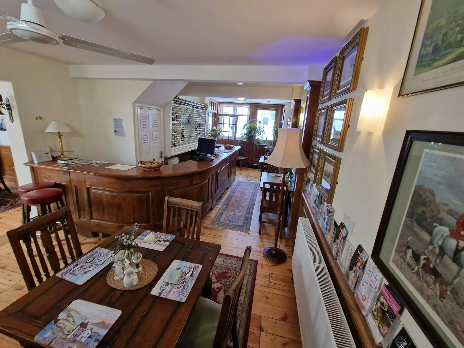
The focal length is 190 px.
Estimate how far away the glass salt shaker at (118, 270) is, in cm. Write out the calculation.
Edge pixels: (117, 260), (119, 279)
Real size ≈ 11.9 cm
Size in the image = √((119 − 117)² + (279 − 260)²) = 19 px
Depth = focal length × real size ÷ size in the image = 190 × 11.9 ÷ 19 = 119.0 cm
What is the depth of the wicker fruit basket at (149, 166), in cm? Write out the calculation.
Edge pixels: (138, 165), (163, 164)
Real size ≈ 35.2 cm
Size in the image = √((163 − 138)² + (165 − 164)²) = 25 px
Depth = focal length × real size ÷ size in the image = 190 × 35.2 ÷ 25 = 267.5 cm
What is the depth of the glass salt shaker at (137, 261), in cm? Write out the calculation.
Edge pixels: (136, 252), (137, 272)
Real size ≈ 12.8 cm
Size in the image = √((137 − 136)² + (272 − 252)²) = 20 px
Depth = focal length × real size ÷ size in the image = 190 × 12.8 ÷ 20 = 121.6 cm
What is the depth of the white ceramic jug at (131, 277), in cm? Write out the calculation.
Edge pixels: (130, 267), (130, 287)
Real size ≈ 12.2 cm
Size in the image = 287 − 267 = 20 px
Depth = focal length × real size ÷ size in the image = 190 × 12.2 ÷ 20 = 115.9 cm
